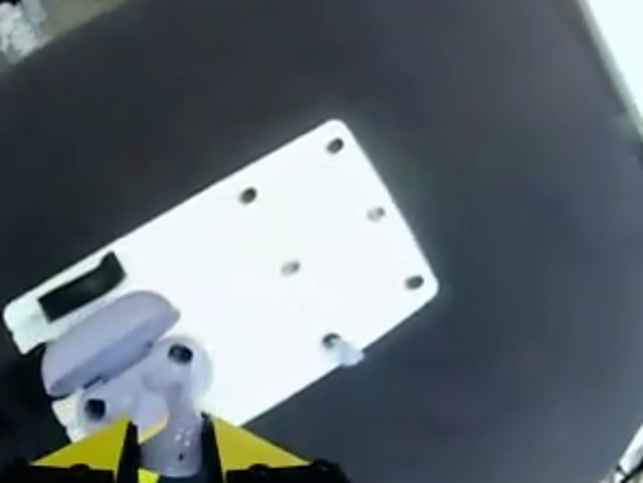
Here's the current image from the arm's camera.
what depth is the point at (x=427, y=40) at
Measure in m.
0.397 metres

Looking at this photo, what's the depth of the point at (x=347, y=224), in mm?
340 millimetres

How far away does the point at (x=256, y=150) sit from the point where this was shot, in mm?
336 millimetres

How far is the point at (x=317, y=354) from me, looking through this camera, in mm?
322 millimetres

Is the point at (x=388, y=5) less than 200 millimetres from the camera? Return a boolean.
false

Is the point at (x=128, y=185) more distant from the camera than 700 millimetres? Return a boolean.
false

